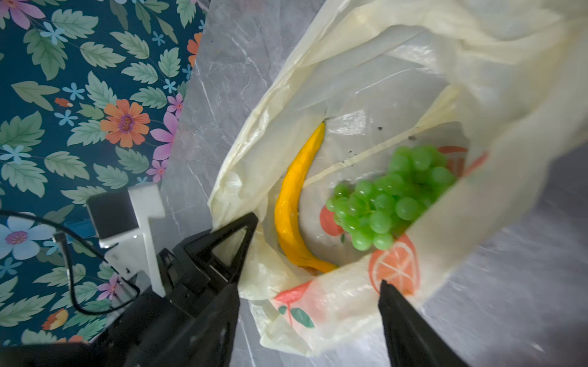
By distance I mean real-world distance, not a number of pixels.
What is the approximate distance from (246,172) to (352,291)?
0.483 feet

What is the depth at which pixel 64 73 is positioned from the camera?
40.7cm

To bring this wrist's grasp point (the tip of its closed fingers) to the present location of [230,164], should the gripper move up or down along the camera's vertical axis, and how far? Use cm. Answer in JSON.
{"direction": "up", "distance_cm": 6.4}

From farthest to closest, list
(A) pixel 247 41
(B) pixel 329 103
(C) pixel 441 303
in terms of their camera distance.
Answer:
(A) pixel 247 41, (B) pixel 329 103, (C) pixel 441 303

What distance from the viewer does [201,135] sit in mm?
455

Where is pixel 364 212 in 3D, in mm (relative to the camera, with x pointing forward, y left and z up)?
(197, -60, -30)

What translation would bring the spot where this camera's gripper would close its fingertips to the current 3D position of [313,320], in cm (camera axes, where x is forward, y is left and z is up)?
(9.0, -0.9, -6.9)

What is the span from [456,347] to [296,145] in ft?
0.819

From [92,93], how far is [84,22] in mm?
127

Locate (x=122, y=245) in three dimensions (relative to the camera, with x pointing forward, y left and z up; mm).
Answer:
(179, 157, -54)

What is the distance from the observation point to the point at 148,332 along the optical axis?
178mm

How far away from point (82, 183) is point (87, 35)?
29.1cm

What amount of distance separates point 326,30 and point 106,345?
0.940 feet

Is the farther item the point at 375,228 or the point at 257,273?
the point at 257,273

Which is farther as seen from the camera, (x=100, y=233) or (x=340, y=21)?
(x=100, y=233)

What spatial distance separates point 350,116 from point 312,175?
93mm

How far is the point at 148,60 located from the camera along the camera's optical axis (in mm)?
510

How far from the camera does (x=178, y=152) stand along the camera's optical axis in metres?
0.493

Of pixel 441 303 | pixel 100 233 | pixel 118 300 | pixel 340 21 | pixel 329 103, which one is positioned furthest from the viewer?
pixel 118 300

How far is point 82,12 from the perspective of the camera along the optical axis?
411 millimetres

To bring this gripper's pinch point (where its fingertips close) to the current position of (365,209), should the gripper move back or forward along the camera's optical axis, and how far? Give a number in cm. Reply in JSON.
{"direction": "forward", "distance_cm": 10.2}

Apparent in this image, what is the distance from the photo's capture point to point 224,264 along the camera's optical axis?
22.4cm

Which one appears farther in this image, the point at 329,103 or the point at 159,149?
the point at 159,149

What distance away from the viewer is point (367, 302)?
16.9 centimetres

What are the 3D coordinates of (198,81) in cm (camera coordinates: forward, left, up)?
(49.6, 25.2, 21.9)

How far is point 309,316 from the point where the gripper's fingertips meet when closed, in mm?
113

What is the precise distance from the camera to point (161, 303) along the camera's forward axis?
0.186 m
